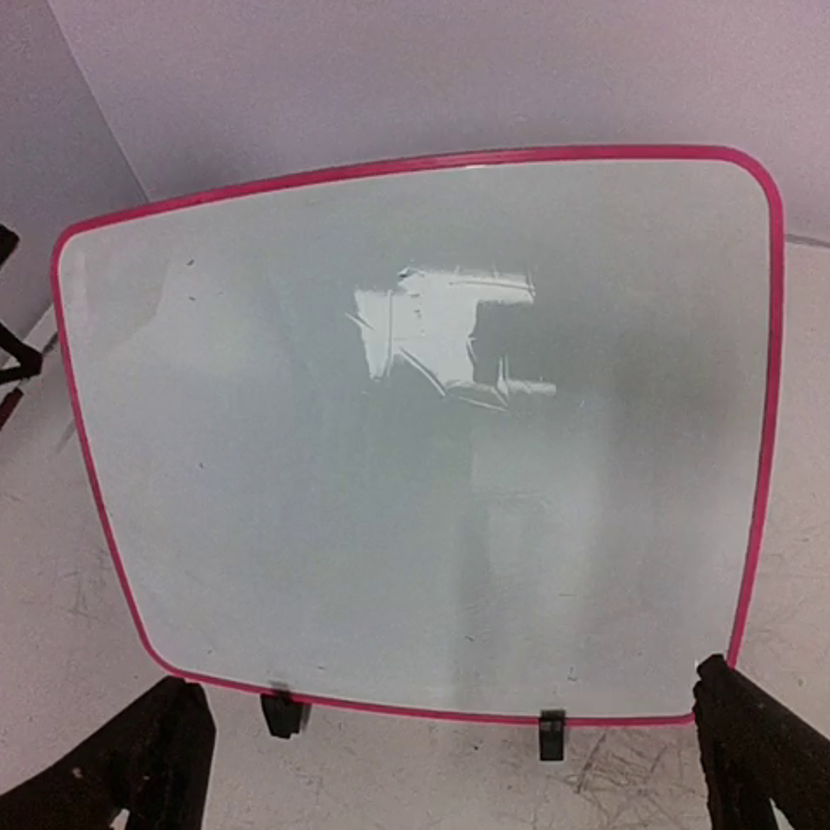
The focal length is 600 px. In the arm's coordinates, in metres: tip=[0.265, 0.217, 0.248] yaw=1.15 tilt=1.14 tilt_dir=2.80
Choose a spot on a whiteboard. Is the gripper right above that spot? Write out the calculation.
Whiteboard: pixel (423, 518)
Going straight down, the gripper lands at: (531, 783)
Offset right in the picture ≈ -0.035 m
Offset up in the picture ≈ 0.110 m
Picture right, in the arm's axes = (cos(yaw), sin(yaw)) = (cos(1.15), sin(1.15)) = (0.408, 0.913)
Picture up, in the arm's axes = (-sin(yaw), cos(yaw)) = (-0.913, 0.408)
Move = offset right × picture right + offset up × picture up = -0.035 × (0.408, 0.913) + 0.110 × (-0.913, 0.408) = (-0.115, 0.013) m
New position = tip + move = (0.265, 0.217) + (-0.115, 0.013) = (0.150, 0.230) m
Length of the move = √((-0.115)² + 0.013²) = 0.116 m
Lined up (within 0.02 m)? 0.116 ≥ 0.02, so no
